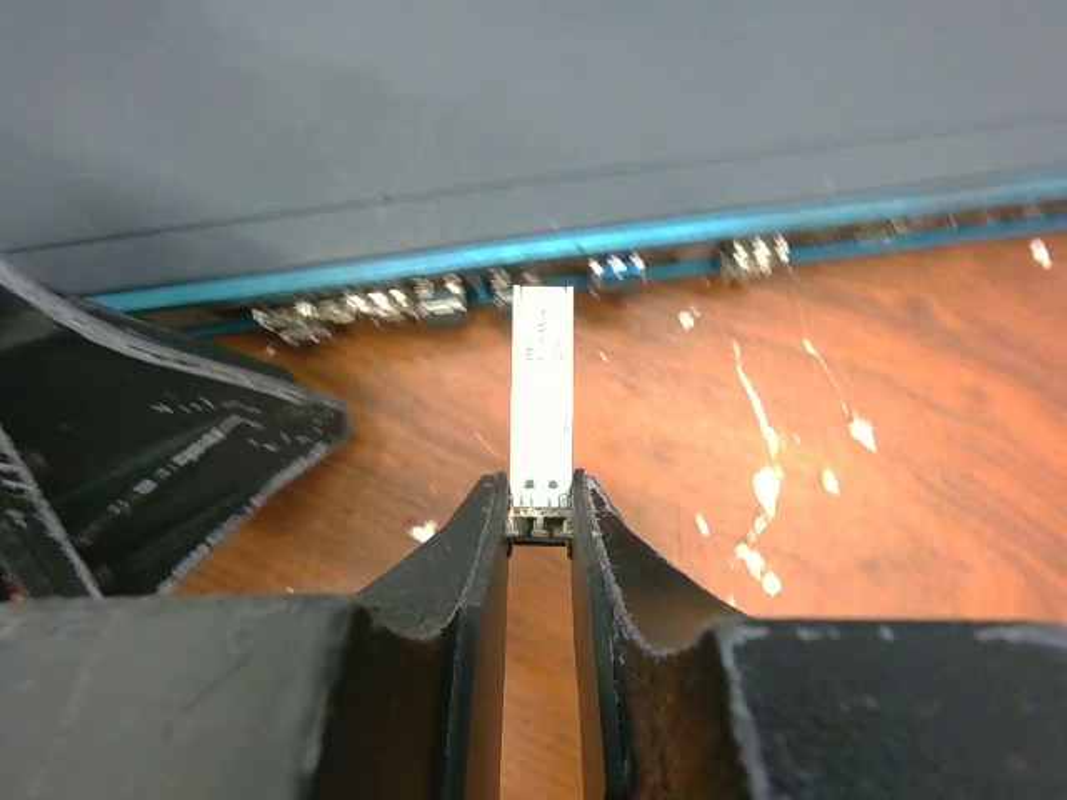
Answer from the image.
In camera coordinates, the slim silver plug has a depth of 5 in.
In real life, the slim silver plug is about 2 in long.
